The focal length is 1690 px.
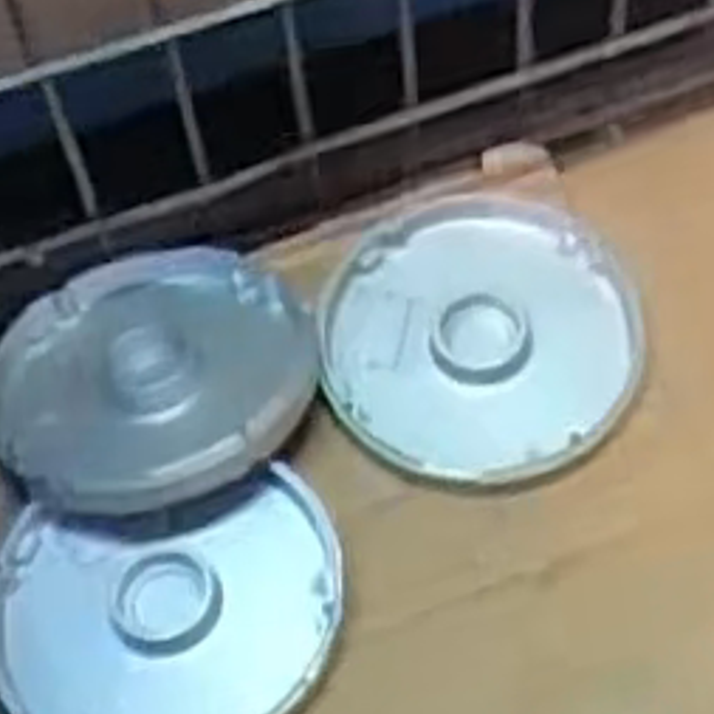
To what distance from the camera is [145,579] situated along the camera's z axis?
2.263ft

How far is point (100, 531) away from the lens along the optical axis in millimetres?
699

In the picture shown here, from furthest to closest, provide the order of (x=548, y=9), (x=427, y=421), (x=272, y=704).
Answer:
(x=548, y=9), (x=427, y=421), (x=272, y=704)

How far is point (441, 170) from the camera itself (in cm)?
80.2

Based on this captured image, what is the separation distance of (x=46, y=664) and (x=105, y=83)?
28.2 centimetres

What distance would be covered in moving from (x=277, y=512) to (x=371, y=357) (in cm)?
8.6

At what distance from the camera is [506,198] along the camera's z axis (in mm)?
784

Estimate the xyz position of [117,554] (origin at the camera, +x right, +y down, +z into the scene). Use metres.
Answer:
(-0.097, 0.080, 0.696)

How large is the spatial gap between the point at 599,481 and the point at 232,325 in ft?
0.582

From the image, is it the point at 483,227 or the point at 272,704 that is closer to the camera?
the point at 272,704

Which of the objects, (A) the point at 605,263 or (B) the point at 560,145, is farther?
(B) the point at 560,145

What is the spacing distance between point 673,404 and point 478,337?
0.090m

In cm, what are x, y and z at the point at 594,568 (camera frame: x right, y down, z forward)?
(9.9, 8.8, 70.0)

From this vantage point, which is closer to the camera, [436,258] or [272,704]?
[272,704]

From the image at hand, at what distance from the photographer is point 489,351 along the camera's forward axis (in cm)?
73.5

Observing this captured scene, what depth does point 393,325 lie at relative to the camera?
2.451 ft

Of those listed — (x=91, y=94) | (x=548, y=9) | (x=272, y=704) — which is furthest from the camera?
(x=548, y=9)

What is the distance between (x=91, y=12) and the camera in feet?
2.561

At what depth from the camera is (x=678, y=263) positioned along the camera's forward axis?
0.757m

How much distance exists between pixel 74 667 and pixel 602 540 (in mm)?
220

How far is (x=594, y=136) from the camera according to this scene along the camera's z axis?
2.733ft

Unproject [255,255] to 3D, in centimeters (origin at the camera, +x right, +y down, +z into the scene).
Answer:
(-4.7, -4.7, 78.7)

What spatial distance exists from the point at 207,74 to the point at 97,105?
65 mm
